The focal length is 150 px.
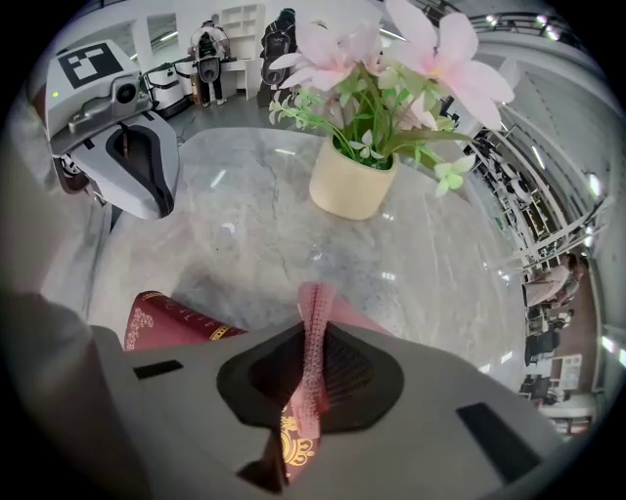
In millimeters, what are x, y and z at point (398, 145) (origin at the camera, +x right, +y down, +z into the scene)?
(69, -86, 99)

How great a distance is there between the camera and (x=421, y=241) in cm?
20.7

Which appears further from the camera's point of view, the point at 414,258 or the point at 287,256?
the point at 414,258

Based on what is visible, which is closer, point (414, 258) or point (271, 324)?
point (271, 324)

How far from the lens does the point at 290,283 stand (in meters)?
0.15

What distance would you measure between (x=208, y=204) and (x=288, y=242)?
124mm

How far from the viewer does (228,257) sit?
14.9 centimetres

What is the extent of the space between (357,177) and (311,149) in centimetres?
16.4

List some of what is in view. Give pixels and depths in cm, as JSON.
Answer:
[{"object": "pink cloth", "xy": [313, 345], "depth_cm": 8.5}]

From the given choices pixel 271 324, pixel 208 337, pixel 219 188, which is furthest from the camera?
pixel 219 188

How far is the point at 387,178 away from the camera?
139 mm

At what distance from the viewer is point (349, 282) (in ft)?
0.53

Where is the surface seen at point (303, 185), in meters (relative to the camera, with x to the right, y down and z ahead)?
(-0.017, -0.094, 0.207)

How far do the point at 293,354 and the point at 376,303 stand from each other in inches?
4.65

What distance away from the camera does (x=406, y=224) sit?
21.5 centimetres

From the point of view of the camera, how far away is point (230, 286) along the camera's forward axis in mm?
139

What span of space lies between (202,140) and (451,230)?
549 mm

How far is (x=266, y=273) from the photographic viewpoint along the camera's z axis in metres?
0.15
